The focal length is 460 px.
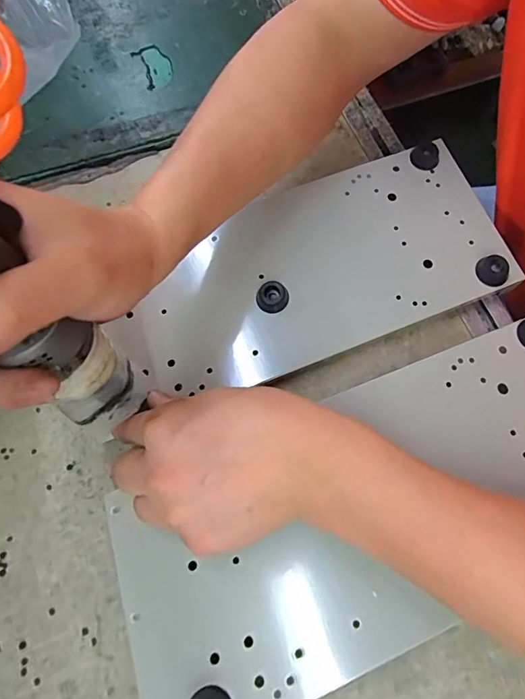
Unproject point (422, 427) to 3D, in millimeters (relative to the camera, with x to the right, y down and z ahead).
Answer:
(114, 52, 328)

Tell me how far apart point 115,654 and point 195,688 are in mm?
62

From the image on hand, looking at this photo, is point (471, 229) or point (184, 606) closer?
point (184, 606)

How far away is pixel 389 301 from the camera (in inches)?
13.98

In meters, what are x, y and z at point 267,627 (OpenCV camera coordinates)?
(0.006, 0.157, 0.300)

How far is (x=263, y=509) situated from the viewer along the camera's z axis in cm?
26.0

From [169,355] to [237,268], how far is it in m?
0.08

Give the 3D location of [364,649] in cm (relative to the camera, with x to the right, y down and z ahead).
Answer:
(6.1, 16.7, 29.0)

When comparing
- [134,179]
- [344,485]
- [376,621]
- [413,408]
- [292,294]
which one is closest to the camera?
[344,485]

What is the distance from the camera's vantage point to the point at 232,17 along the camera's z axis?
493mm

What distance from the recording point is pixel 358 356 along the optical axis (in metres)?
0.37

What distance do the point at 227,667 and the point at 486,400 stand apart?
227mm

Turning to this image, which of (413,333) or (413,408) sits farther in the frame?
(413,333)

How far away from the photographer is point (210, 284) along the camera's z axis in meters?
0.37

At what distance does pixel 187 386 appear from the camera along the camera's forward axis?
356mm

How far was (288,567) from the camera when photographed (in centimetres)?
30.7

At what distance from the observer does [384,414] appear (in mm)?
332

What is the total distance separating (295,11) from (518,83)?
16.9cm

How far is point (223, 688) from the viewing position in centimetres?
29.2

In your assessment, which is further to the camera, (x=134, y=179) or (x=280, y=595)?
(x=134, y=179)

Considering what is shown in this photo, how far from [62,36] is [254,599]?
47.3 centimetres

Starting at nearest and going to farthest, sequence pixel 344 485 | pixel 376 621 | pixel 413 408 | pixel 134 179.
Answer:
pixel 344 485 < pixel 376 621 < pixel 413 408 < pixel 134 179

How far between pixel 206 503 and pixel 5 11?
0.46 meters
